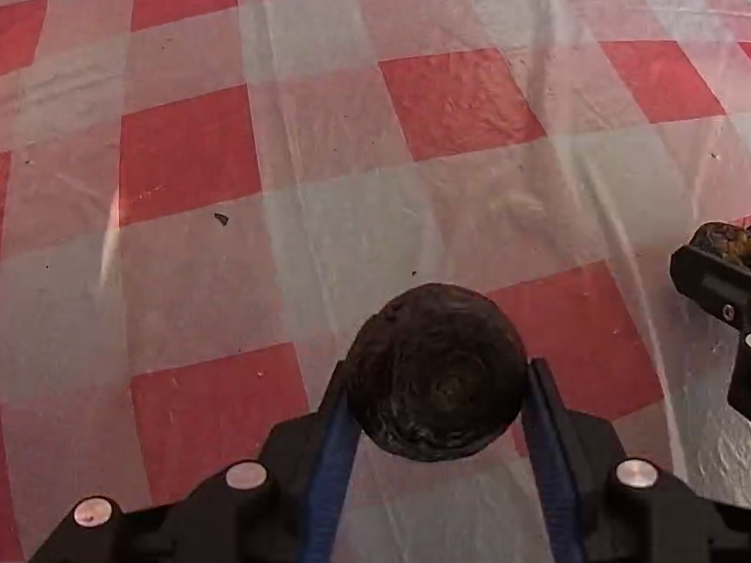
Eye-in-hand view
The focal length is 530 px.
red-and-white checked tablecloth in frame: True.
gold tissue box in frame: False.
